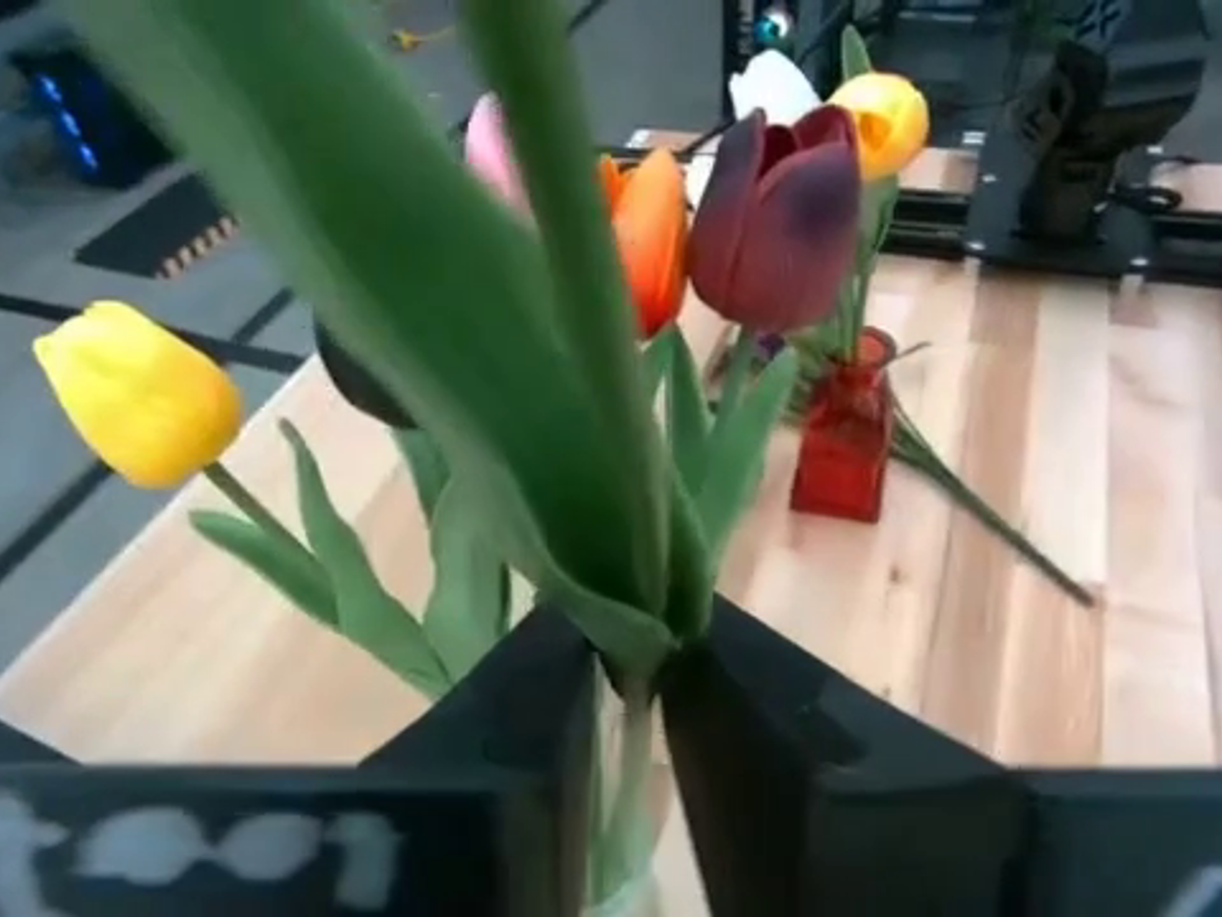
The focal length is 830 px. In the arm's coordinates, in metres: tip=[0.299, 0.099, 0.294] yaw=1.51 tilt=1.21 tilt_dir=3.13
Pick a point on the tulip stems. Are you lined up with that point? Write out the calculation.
Tulip stems: pixel (630, 548)
Where the gripper would land if lowered straight down: (631, 610)
Offset right in the image ≈ 0.000 m
Offset up in the image ≈ -0.008 m (measured in the arm's xy plane; from this camera angle, the point appears above the landing spot)
Image right, in the arm's axes = (cos(yaw), sin(yaw)) = (cos(1.51), sin(1.51)) = (0.061, 0.998)
Image up, in the arm's axes = (-sin(yaw), cos(yaw)) = (-0.998, 0.061)
Move = offset right × image right + offset up × image up = 0.000 × (0.061, 0.998) + (-0.008) × (-0.998, 0.061) = (0.008, 0.000) m
Goal = tip + move = (0.299, 0.099) + (0.008, 0.000) = (0.307, 0.099) m
Distance to move = √(0.008² + 0.000²) = 0.008 m
Lined up (within 0.02 m)? 0.008 < 0.02, so yes
